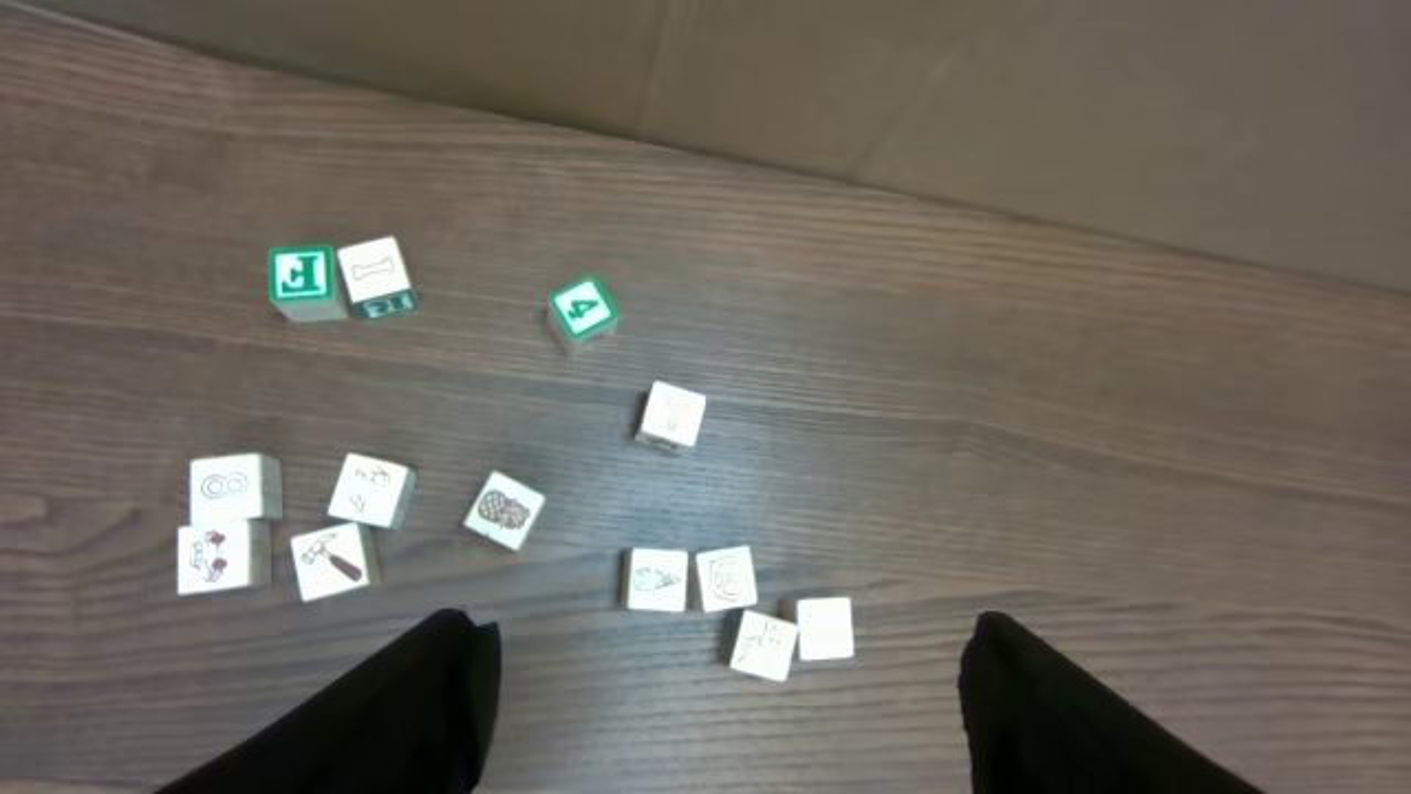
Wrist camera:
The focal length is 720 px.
Say the depth of the green-edged cube at (305, 296).
a: 7.2 inches b: 14.2 inches
Answer:
b: 14.2 inches
Please report the distance between the lens and the pale wooden cube at (336, 554).
a: 13.3 inches b: 6.8 inches c: 3.5 inches d: 1.8 inches
Answer:
a: 13.3 inches
Determine the physical width of the green-edged cube at (305, 296).
a: 0.2 inches b: 1.2 inches c: 0.4 inches d: 0.7 inches
Answer:
b: 1.2 inches
